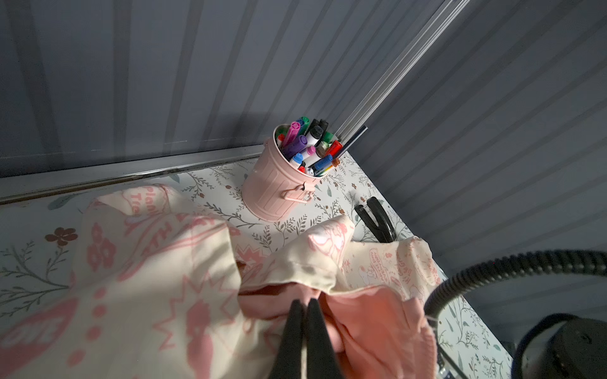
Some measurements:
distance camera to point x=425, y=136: 0.584 m.
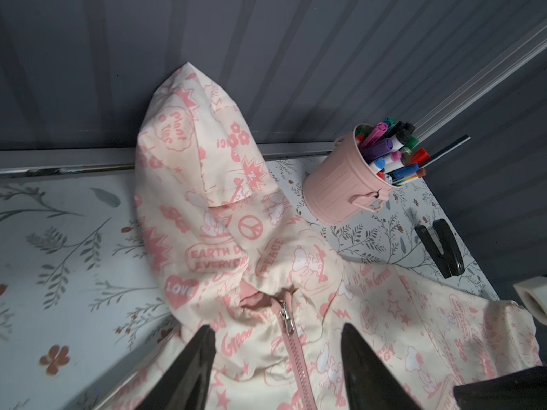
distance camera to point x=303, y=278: 0.265 m.
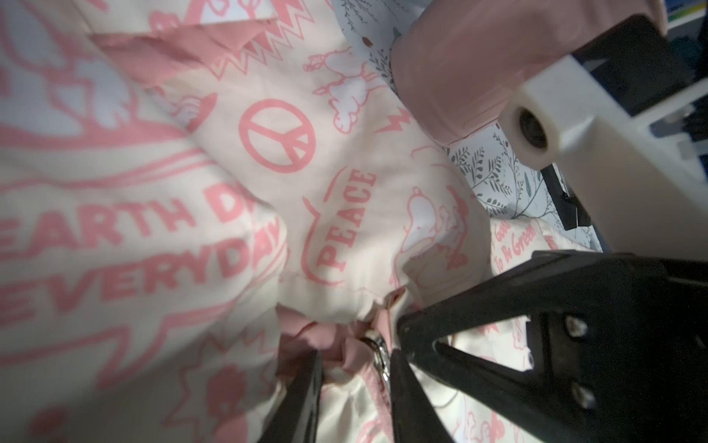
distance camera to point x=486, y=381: 0.097 m.
